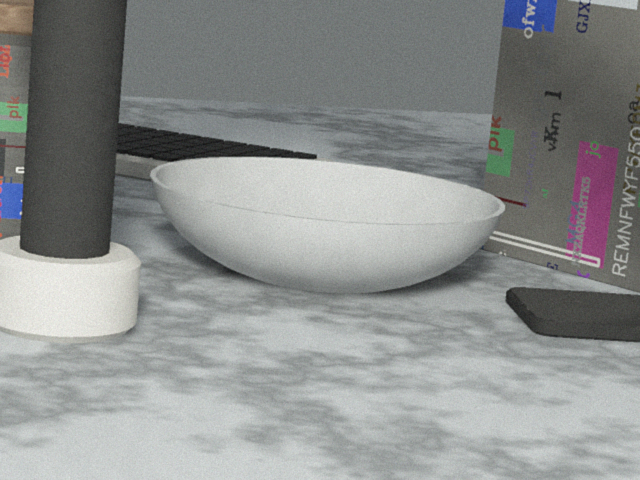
Q1. Ranking the bowl at (321, 241) and the spot at (149, 194) by distance from the camera, which comes out farther? Answer in a sentence.
A1. Between the bowl at (321, 241) and the spot at (149, 194), the one lying at greater depth is the spot at (149, 194).

Q2. Please verify whether the lens is less than 50 inches from the spot at (547, 408). (Y/N)
A2. Y

Q3. From the bowl at (321, 241), how far is the spot at (547, 408)? Answer in a sentence.
A3. The Euclidean distance from the bowl at (321, 241) to the spot at (547, 408) measures 6.4 inches.

Q4. What's the camera's distance to the spot at (185, 327)? Answer in a sentence.
A4. The spot at (185, 327) appears at a camera distance of 30.6 inches.

Q5. I'm trying to tell which is farther from the camera, the spot at (536, 295) or the spot at (107, 12). Answer in a sentence.
A5. When the spot at (536, 295) and the spot at (107, 12) are compared by camera distance, the farther is the spot at (536, 295).

Q6. hey which is further back, the spot at (539, 159) or the spot at (41, 290)
Answer in a sentence.
A6. As for the spot at (539, 159) and the spot at (41, 290), the farther away is the spot at (539, 159).

Q7. Estimate, in the real 3D scene, the distance from the spot at (536, 295) to the spot at (107, 12). Answer in a sentence.
A7. The distance separating the spot at (536, 295) and the spot at (107, 12) is roughly 11.2 inches.

